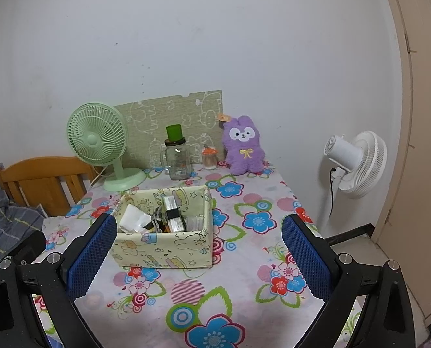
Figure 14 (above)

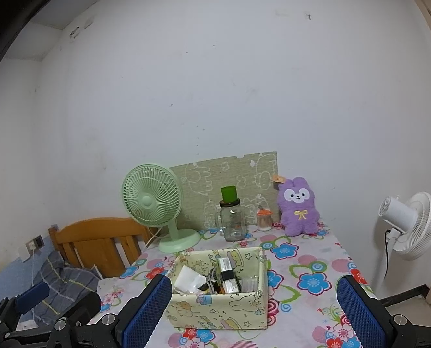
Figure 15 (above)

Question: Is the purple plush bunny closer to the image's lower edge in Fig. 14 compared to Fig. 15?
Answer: No.

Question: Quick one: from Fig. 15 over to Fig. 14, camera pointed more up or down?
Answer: Down.

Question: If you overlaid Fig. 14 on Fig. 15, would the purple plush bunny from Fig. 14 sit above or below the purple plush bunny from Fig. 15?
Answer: Above.

